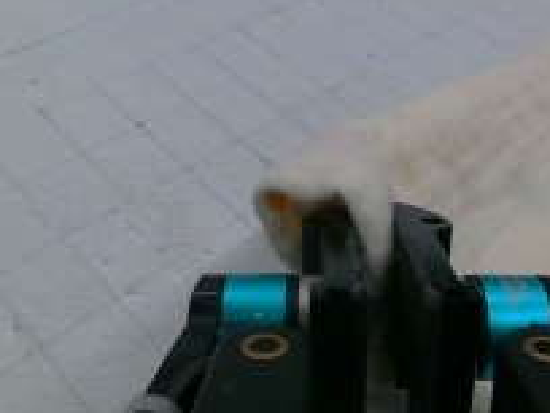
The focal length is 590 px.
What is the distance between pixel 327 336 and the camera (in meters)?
0.079

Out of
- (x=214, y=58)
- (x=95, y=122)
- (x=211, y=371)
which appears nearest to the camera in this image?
(x=211, y=371)

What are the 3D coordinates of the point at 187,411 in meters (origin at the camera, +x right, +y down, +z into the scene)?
(-0.010, 0.024, 0.069)

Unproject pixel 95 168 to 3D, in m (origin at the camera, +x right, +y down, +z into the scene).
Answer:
(-0.051, -0.011, 0.170)

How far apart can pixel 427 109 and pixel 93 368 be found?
112 mm

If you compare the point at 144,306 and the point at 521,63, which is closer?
the point at 144,306

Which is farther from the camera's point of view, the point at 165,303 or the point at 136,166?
the point at 136,166

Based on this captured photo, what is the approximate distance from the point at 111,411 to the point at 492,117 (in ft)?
0.427

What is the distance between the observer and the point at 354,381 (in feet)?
0.260

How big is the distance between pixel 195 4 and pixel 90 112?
7.2 cm

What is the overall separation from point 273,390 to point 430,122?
118 millimetres

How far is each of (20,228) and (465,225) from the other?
0.114 metres

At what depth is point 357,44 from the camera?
22.1 centimetres

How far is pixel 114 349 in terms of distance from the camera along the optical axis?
134mm

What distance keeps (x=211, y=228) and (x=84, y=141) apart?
0.164 ft

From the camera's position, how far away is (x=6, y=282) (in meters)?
0.144

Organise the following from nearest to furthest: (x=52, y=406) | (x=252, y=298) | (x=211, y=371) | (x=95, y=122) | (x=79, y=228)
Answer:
(x=211, y=371) → (x=252, y=298) → (x=52, y=406) → (x=79, y=228) → (x=95, y=122)

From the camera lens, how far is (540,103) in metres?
0.182

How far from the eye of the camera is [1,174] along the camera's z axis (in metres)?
0.166

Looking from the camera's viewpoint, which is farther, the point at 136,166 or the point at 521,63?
the point at 521,63

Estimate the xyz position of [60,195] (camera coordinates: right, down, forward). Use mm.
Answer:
(-58, -3, 162)

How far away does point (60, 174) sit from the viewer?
16.8 cm

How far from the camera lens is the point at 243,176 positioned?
172mm
